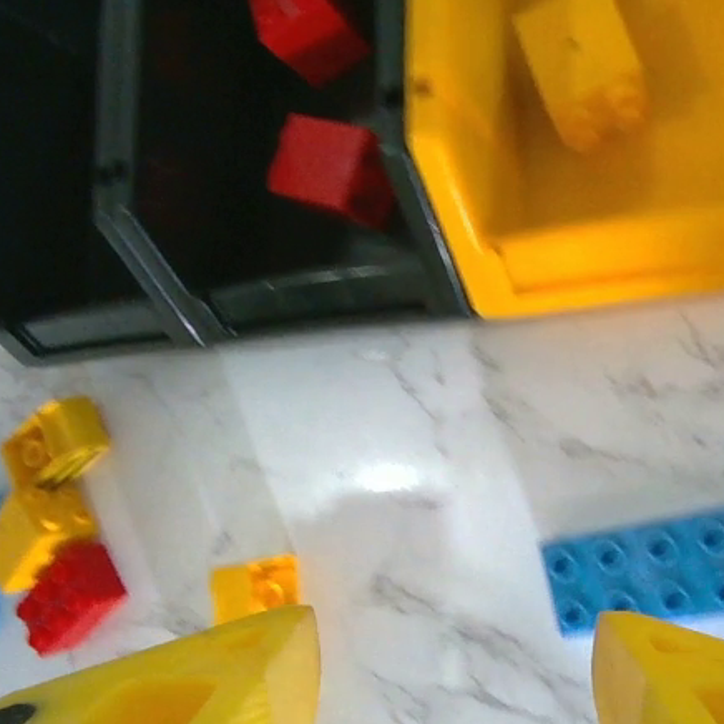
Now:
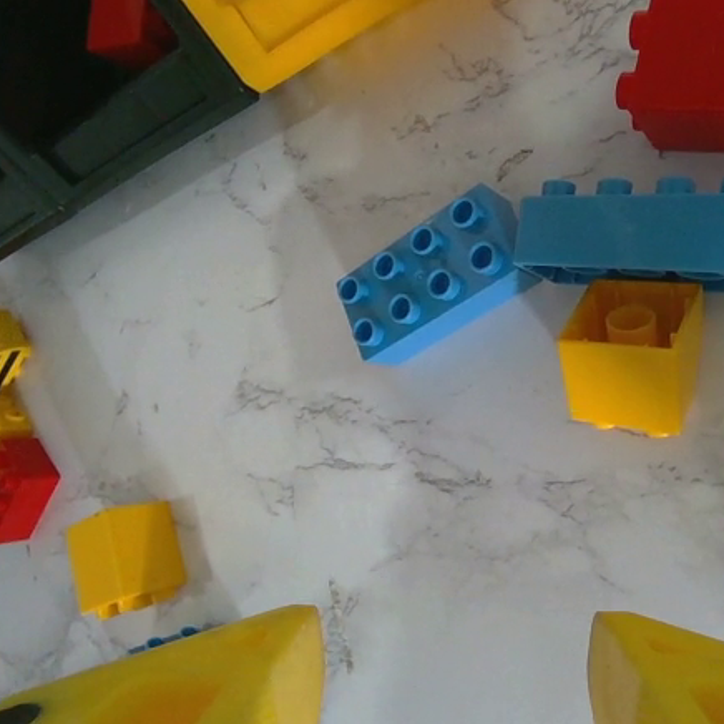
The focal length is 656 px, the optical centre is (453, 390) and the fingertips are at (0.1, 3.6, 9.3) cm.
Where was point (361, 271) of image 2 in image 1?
[576, 548]
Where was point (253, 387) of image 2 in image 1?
[394, 587]
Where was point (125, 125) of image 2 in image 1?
[313, 298]
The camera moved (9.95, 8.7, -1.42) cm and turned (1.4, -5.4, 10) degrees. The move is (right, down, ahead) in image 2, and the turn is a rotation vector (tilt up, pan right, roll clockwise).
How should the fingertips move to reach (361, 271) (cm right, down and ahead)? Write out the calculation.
Match in image 1: (576, 548)
Lens distortion: small
With the camera's turn undone = (576, 548) rotated by (-1.4, 5.4, -10) degrees = (670, 539)
Parallax in x = 670 − 361 = 309 px
Pixels from centre = 670 − 453 = 217 px
Depth = (focal length × move right − pixels from centre × move ahead) ÷ parallax = (656 × 9.95 − 217 × (-1.42)) ÷ 309 = (6527.2 − (-308.14)) ÷ 309 = 6835.34 ÷ 309 = 22.1 cm
Right of the camera = (x − centre x) × depth ÷ focal length = (361 − 453) × 22.1 ÷ 656 = -3.1 cm
Down from the camera = (y − centre y) × depth ÷ focal length = (271 − 390) × 22.1 ÷ 656 = -4.0 cm
From the fingertips = (right, down, depth) − fingertips = (-3.1, -4.0, 22.1) − (0.1, 3.6, 9.3) = (-3.2, -7.6, 12.8) cm
Would the fingertips close on that exact spot? no
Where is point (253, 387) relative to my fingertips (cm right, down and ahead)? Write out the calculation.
Match in image 1: (394, 587)
Lens distortion: small
With the camera's turn undone = (394, 587) rotated by (-1.4, 5.4, -10) degrees = (492, 606)
Parallax in x = 492 − 253 = 239 px
Pixels from centre = 492 − 453 = 39 px
Depth = (focal length × move right − pixels from centre × move ahead) ÷ parallax = (656 × 9.95 − 39 × (-1.42)) ÷ 239 = (6527.2 − (-55.38)) ÷ 239 = 6582.58 ÷ 239 = 27.5 cm
Right of the camera = (x − centre x) × depth ÷ focal length = (253 − 453) × 27.5 ÷ 656 = -8.4 cm
Down from the camera = (y − centre y) × depth ÷ focal length = (387 − 390) × 27.5 ÷ 656 = -0.1 cm
From the fingertips = (right, down, depth) − fingertips = (-8.4, -0.1, 27.5) − (0.1, 3.6, 9.3) = (-8.5, -3.7, 18.2) cm
Would the fingertips close on that exact spot? no
